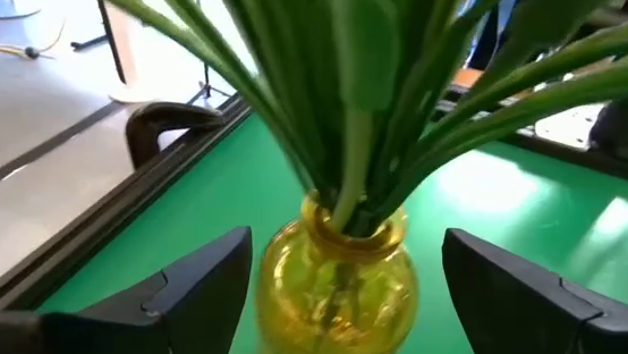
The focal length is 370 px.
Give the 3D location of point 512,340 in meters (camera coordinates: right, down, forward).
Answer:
(0.041, 0.034, 0.074)

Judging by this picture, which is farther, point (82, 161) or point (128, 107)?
point (128, 107)

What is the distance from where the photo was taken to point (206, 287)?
0.072m

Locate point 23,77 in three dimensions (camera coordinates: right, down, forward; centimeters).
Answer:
(-161.2, -54.9, 202.8)

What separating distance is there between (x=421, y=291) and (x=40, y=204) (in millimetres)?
1566

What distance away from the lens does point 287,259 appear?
0.357ft

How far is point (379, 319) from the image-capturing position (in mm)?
102

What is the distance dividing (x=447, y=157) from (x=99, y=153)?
1.818 metres

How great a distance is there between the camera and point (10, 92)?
1.905 meters

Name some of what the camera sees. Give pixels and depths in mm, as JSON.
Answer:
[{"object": "yellow vase", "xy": [334, 295], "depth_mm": 101}]

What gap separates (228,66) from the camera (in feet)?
0.239

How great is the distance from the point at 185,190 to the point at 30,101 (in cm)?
210.5

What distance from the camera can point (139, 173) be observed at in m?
0.277

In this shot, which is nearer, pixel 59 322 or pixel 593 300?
pixel 59 322

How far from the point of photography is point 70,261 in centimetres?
22.2

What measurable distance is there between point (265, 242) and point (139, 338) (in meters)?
0.208

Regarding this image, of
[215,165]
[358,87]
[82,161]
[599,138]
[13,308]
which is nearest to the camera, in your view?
[358,87]

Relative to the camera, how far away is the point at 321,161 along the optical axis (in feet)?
0.276
